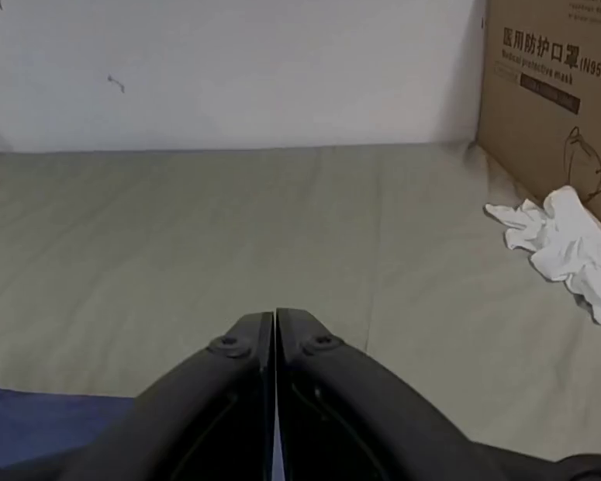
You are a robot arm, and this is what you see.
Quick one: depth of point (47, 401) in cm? 41.0 cm.
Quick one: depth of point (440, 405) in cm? 43.4 cm.
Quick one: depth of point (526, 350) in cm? 48.5 cm.
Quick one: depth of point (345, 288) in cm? 60.0 cm.
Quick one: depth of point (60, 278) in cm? 58.8 cm.
